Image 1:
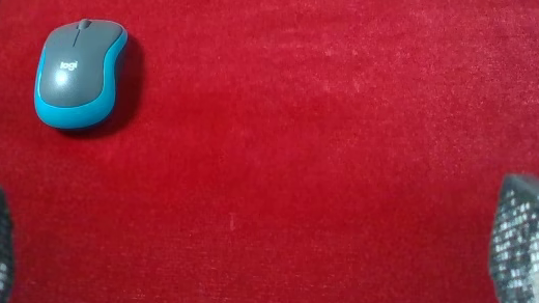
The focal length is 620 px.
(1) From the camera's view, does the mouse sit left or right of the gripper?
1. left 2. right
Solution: 1.
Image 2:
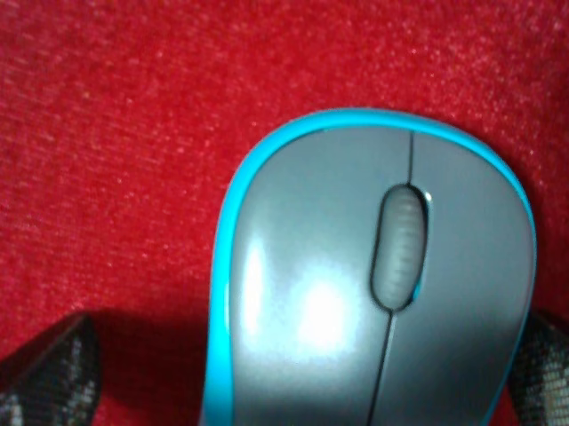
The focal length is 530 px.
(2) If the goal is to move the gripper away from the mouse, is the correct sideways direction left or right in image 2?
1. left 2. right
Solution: 1.
